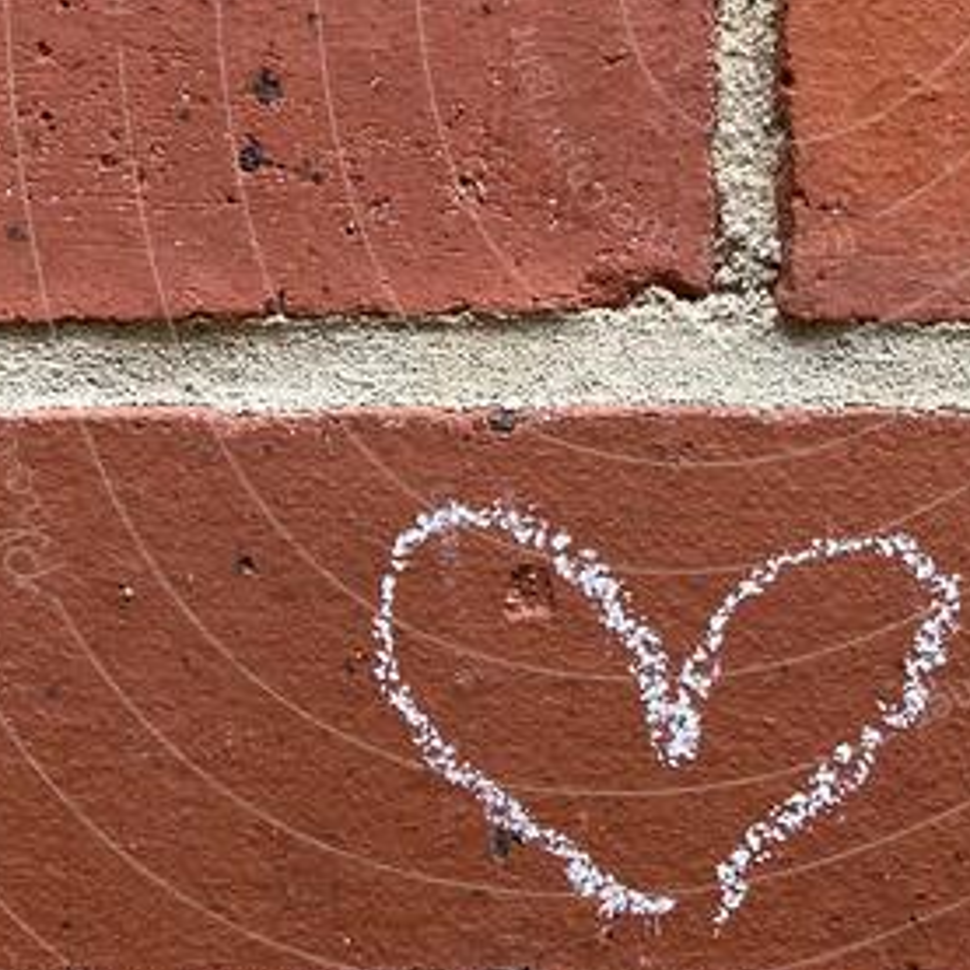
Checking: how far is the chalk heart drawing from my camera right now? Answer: It's about 52.3cm away.
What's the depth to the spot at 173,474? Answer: The spot at 173,474 sits about 52.2cm away.
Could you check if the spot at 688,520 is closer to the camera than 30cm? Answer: No
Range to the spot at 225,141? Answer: The depth is 51.9cm.
